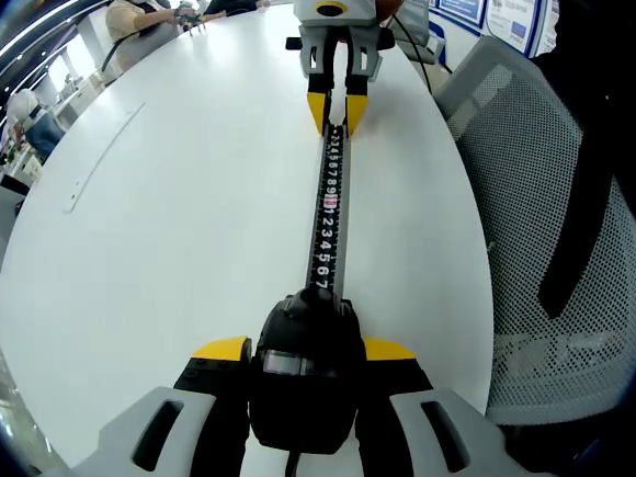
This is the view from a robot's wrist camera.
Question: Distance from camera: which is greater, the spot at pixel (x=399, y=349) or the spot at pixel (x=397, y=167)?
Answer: The spot at pixel (x=397, y=167)

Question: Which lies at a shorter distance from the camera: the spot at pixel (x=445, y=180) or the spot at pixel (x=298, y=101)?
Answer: The spot at pixel (x=445, y=180)

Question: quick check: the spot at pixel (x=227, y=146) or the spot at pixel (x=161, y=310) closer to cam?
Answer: The spot at pixel (x=161, y=310)

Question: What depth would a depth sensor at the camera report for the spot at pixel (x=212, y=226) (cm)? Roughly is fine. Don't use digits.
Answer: Twenty centimetres

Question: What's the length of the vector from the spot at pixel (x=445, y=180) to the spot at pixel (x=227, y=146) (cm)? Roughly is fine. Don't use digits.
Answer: Twenty-five centimetres

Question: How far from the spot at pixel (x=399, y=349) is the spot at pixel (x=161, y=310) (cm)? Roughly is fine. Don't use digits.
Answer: Nineteen centimetres

